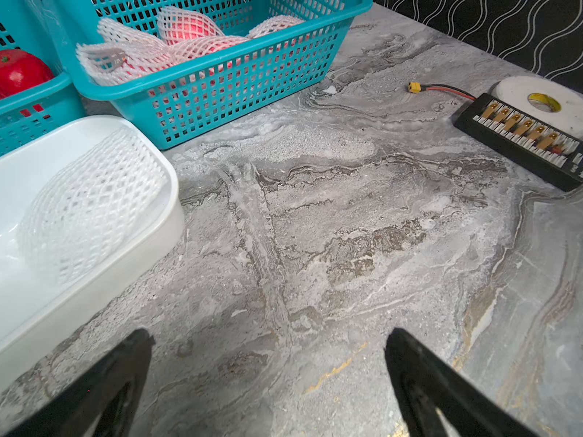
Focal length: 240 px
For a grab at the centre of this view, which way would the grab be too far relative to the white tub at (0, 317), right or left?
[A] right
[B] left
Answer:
[A]
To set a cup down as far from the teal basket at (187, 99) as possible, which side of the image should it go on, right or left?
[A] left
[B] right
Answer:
[B]
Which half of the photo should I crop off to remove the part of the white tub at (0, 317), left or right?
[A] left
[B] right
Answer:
[A]
